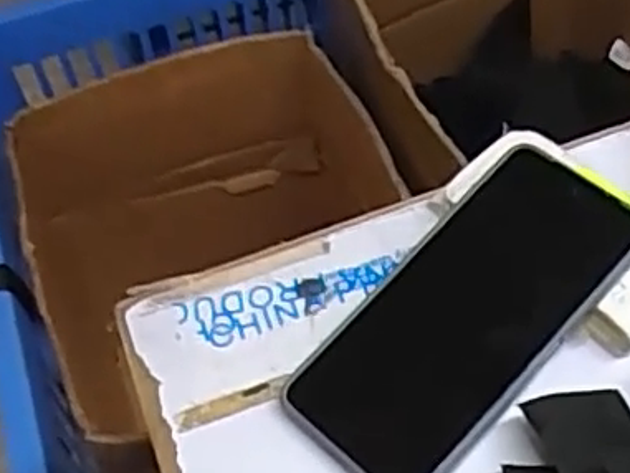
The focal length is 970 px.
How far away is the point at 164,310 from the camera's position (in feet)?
1.497

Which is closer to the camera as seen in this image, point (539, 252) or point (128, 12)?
point (539, 252)

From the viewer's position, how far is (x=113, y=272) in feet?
3.870

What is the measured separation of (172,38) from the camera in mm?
1109

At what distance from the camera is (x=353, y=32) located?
3.747ft

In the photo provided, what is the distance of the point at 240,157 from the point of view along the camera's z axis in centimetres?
113.4

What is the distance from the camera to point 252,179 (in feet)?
3.828

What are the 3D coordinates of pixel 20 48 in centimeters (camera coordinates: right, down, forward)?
(-30.5, -19.5, 103.7)

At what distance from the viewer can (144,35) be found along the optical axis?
41.90 inches

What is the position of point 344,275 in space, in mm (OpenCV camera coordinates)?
(14, 18, 458)

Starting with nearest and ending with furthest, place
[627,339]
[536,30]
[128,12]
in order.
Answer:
1. [627,339]
2. [128,12]
3. [536,30]

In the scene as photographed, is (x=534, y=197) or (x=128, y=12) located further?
(x=128, y=12)

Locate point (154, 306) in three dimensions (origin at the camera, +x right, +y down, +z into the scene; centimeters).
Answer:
(-7.4, 3.3, 45.8)

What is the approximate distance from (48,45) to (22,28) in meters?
0.031

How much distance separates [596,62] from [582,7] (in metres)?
0.070

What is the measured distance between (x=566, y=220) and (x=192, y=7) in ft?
2.537

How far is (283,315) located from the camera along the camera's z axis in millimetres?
451

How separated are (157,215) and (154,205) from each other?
0.049 ft

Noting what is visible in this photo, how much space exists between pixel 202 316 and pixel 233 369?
0.109 feet

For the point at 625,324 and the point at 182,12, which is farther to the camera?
the point at 182,12

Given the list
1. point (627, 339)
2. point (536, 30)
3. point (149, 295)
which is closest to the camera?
point (627, 339)

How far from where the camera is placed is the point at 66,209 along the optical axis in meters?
1.119

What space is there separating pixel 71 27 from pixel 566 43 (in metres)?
0.601
